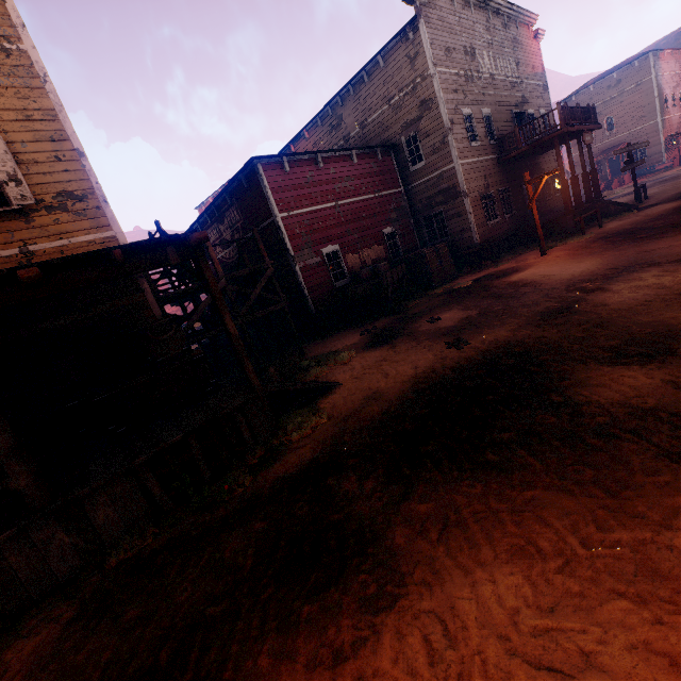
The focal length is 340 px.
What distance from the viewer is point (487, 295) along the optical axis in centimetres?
1109

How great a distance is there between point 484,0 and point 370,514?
991 inches

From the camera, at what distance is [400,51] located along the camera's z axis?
15617 millimetres

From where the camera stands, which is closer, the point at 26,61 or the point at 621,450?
the point at 621,450

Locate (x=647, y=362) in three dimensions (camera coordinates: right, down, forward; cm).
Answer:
(404, 29, 448)

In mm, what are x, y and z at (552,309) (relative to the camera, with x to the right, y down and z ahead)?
(4788, -708, 7680)

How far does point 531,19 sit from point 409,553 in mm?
30995

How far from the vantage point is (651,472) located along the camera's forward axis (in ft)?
9.63

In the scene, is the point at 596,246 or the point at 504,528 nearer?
the point at 504,528

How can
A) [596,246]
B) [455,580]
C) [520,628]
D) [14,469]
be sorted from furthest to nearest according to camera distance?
[596,246] > [14,469] > [455,580] > [520,628]

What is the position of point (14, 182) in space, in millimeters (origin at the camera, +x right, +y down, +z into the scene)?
(-6697, -3245, 6992)

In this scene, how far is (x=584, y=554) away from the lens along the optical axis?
2.46 m

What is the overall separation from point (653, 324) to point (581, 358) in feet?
4.75

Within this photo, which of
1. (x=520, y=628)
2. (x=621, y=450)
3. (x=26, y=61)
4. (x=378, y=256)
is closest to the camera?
(x=520, y=628)

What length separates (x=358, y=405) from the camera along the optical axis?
6355 millimetres

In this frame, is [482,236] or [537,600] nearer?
[537,600]

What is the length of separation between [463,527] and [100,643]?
3.59 meters

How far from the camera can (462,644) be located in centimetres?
222

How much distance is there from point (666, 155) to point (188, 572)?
51.2 metres

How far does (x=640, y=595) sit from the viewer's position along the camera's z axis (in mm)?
2146

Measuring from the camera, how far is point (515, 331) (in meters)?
7.16

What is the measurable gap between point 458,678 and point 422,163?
18672mm

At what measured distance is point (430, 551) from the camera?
2938 millimetres
